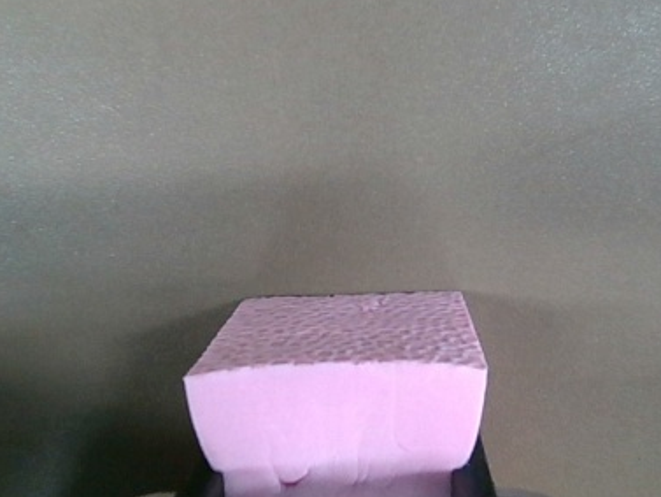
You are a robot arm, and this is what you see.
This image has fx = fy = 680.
Input: Depth reading at the pink cube seen at (337, 390) (centimeters)? Digits only.
Output: 13.1
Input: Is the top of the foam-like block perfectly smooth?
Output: No, it's rough and textured.
Input: I want to know how far the surface at (128, 332) is from the camera. Report lengths in centimeters. Digits only.
Output: 19.7
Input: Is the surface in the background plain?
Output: Yes, it's plain.
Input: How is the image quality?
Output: The image is dim, grainy and a little soft, with darker shadows toward the lower left.
Input: Which is more close to camera, the surface at (597, 32) or the surface at (263, 381)?
Output: surface at (263, 381)
